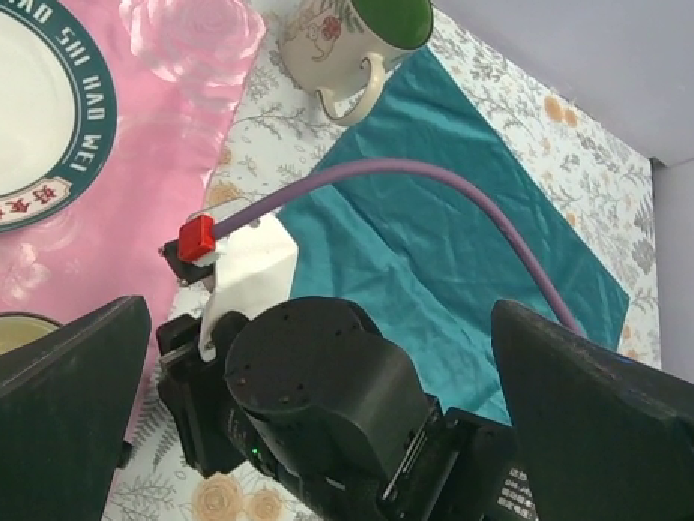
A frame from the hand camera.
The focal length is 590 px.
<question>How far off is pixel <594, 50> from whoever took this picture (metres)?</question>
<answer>Depth: 0.783 metres.</answer>
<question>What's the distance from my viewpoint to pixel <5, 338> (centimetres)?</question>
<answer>Pixel <5, 338> sits about 30.6 centimetres away.</answer>
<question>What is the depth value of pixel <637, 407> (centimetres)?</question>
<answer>Roughly 8.4 centimetres.</answer>
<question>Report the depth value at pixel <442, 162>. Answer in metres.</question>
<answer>Estimated at 0.664 metres.</answer>
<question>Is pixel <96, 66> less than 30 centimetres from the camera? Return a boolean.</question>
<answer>False</answer>
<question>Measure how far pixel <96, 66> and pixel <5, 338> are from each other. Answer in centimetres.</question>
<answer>Just about 22.4 centimetres.</answer>
